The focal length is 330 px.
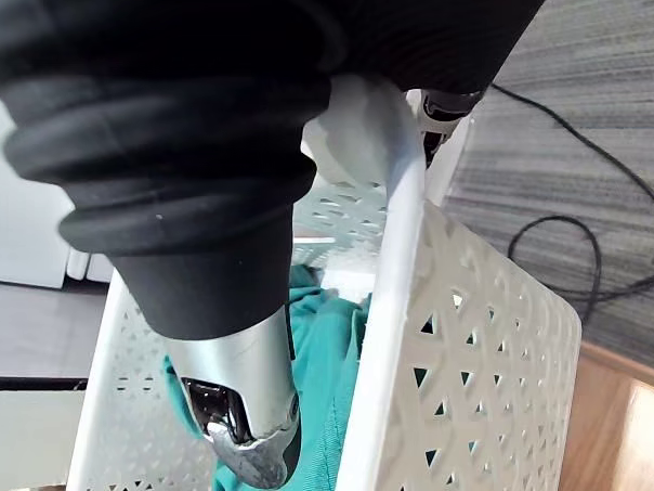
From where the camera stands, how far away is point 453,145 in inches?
28.42

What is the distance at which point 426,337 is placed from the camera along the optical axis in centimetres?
8.4

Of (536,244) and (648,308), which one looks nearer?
(648,308)

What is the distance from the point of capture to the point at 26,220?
0.335 metres

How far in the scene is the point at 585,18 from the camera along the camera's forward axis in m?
0.606

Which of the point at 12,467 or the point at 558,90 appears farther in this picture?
the point at 558,90

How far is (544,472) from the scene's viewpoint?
0.162m

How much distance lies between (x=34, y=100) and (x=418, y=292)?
0.076 metres

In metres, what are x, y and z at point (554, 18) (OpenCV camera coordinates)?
(0.429, -0.427, 0.649)

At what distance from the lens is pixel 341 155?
0.278 feet

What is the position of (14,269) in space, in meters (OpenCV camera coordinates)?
(-0.339, 0.026, 0.338)

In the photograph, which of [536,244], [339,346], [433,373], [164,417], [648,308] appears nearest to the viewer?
[433,373]

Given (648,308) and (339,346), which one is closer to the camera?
(339,346)

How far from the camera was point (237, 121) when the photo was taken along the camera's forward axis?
4.5 centimetres

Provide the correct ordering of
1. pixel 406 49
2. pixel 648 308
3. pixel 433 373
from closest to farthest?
pixel 406 49 → pixel 433 373 → pixel 648 308

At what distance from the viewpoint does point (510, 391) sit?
12.7 cm

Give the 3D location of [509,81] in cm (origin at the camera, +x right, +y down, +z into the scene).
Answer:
(36.7, -33.0, 69.3)

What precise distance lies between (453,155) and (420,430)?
0.732 m

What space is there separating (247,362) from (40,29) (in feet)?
0.178

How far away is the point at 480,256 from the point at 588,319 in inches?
20.73

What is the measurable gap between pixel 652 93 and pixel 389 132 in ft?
2.199

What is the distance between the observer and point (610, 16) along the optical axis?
574 mm

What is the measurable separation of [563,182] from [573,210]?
54mm
